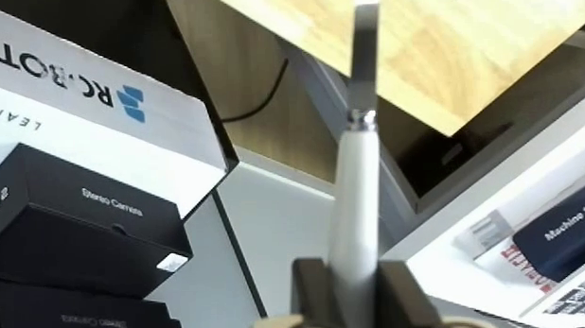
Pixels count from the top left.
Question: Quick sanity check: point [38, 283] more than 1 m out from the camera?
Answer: nope

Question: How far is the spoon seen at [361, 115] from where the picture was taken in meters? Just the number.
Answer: 0.161

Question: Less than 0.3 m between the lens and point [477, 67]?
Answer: nope

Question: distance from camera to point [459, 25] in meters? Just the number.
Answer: 0.526

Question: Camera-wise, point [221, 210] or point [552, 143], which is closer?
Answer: point [552, 143]

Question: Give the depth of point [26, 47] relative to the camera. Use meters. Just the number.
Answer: 0.627

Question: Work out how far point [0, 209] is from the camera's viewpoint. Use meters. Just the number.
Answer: 0.601

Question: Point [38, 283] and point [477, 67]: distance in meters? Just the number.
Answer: 0.443

